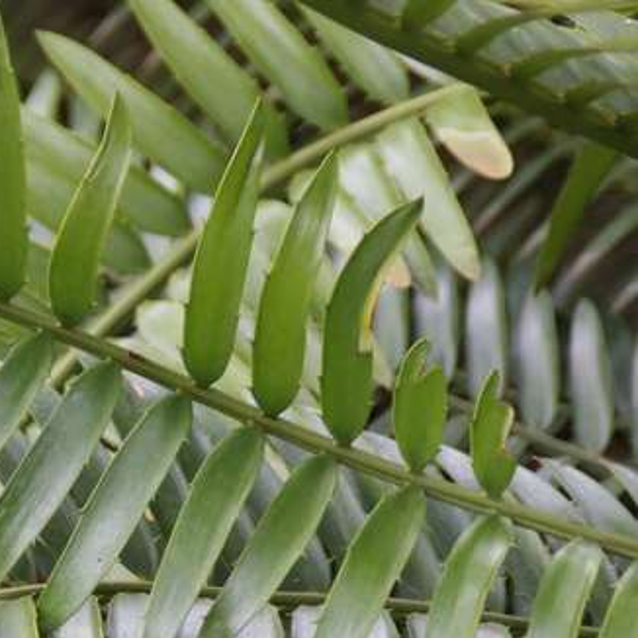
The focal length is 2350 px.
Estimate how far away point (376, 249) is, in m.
0.994
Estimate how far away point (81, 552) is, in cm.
100.5
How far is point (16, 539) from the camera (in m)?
1.004
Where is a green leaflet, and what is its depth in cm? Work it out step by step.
Pixel: (224, 261)
Endpoints: (198, 382), (257, 102)
Size in pixels = sqrt((257 - 198)^2 + (382 - 102)^2) = 286 px
True size ≈ 12.0 cm
Distance from the camera = focal length * true size / size in pixels = 2350 * 12.0 / 286 = 98.6 cm
